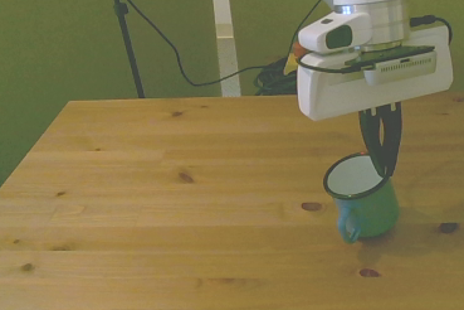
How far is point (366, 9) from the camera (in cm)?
54.2
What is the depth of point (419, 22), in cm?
60.1
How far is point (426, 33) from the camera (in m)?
0.60
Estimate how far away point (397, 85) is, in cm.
60.0
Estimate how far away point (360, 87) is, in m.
0.58
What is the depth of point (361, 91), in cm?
58.7
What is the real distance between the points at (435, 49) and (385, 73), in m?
0.07
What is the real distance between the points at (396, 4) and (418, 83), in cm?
11.1
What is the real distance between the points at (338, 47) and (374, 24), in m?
0.05
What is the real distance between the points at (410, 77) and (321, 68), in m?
0.12
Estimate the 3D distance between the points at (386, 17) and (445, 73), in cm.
12.7
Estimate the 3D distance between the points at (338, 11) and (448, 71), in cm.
16.3
